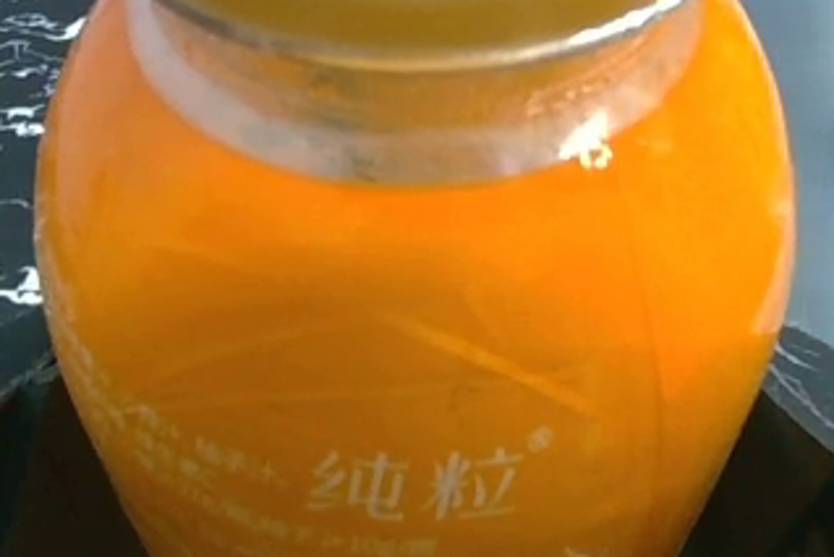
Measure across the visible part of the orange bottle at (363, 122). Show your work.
Real size ≈ 5.8 cm
Edges: (48, 122), (780, 122)
Size in pixels = 780 - 48 = 732 px
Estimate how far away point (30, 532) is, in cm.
8.1
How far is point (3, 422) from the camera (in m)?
0.080
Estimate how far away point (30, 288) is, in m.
0.533
